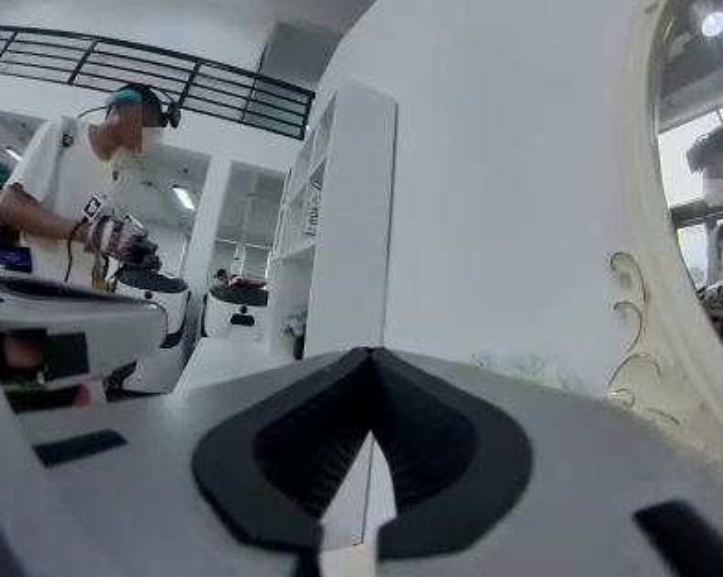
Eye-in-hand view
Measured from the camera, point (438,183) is 28 inches away.
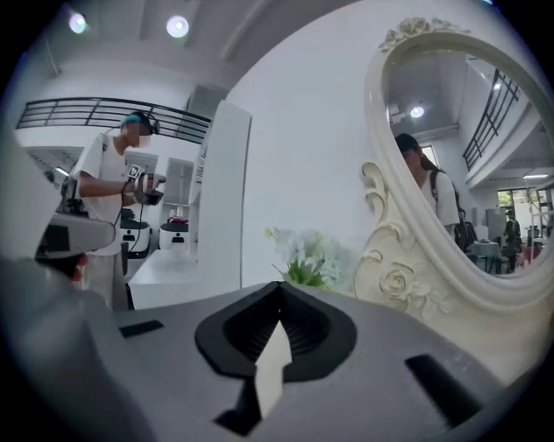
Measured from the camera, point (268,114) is 26 inches away.
